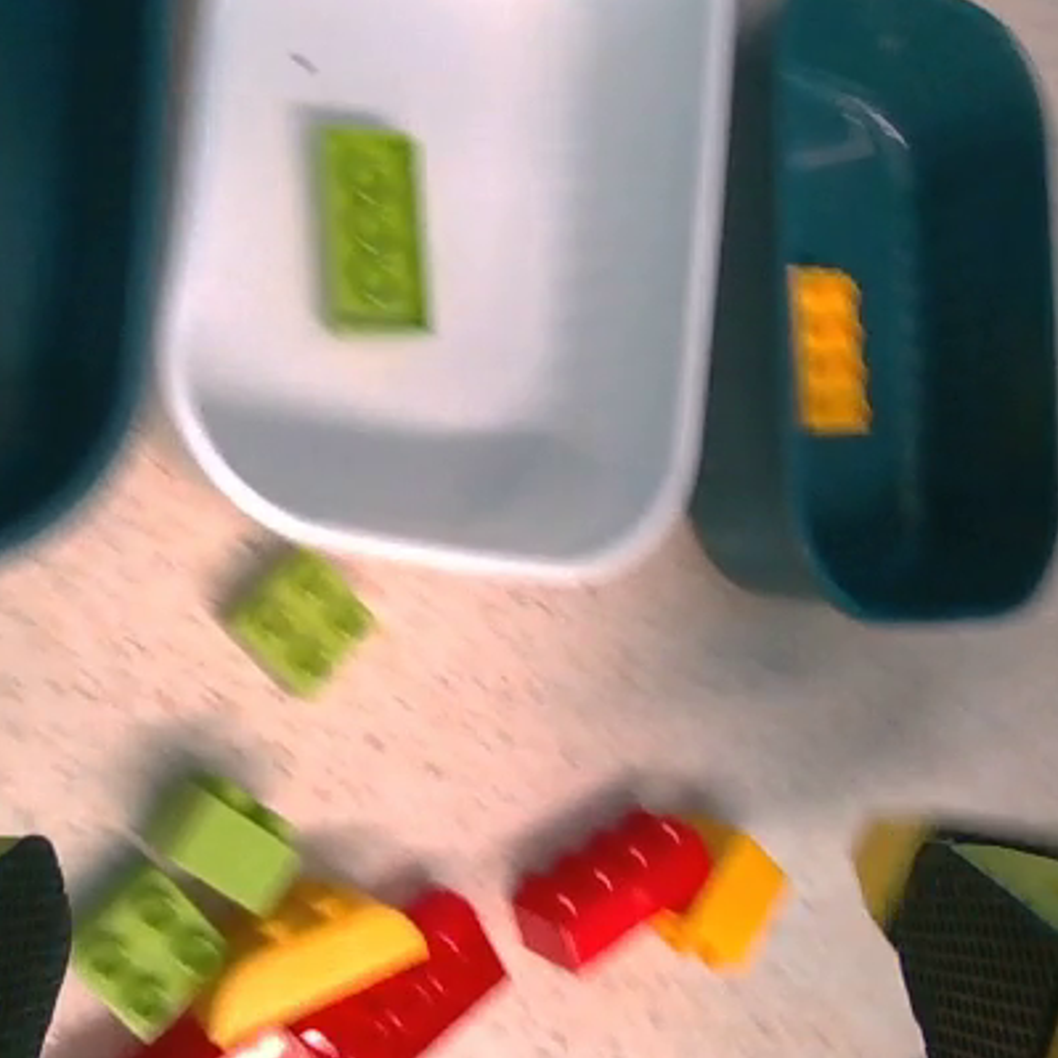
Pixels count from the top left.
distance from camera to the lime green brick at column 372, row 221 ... 32.3 cm
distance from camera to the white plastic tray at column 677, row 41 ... 34.3 cm
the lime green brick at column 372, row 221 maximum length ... 6.5 cm
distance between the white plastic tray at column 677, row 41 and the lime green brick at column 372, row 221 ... 12.1 cm
